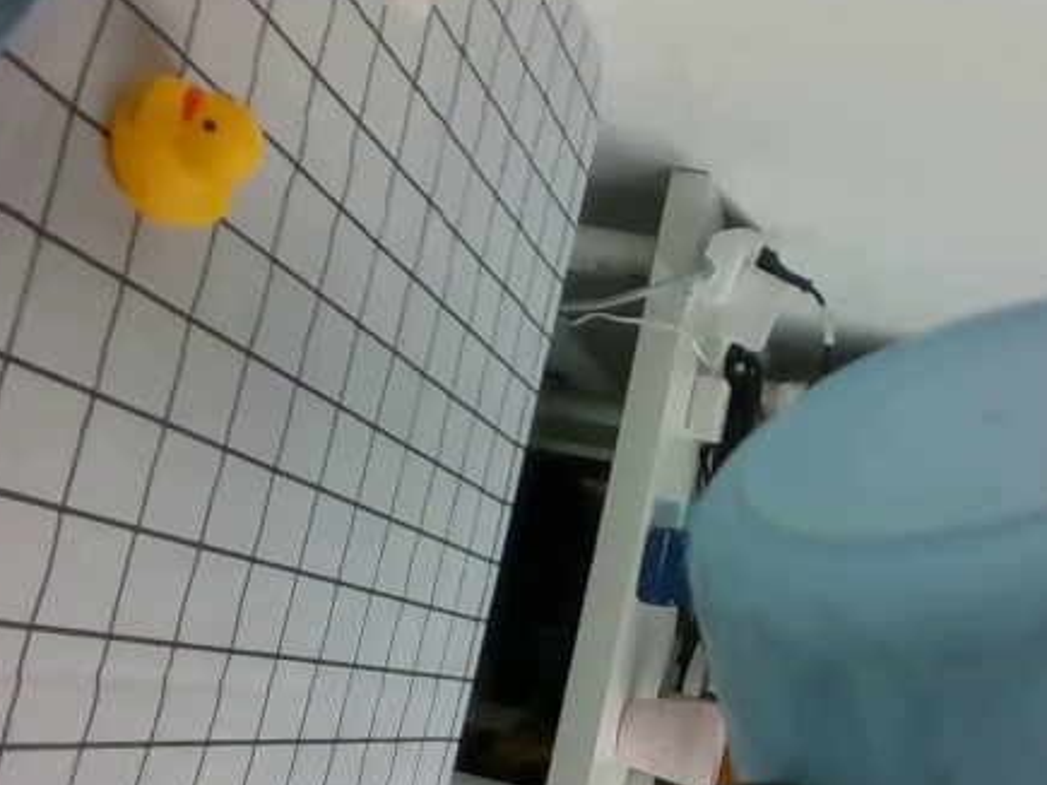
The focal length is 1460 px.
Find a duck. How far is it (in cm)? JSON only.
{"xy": [184, 145], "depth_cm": 44.9}
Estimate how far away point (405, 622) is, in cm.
77.1
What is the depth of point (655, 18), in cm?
92.8
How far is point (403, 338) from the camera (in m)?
0.712
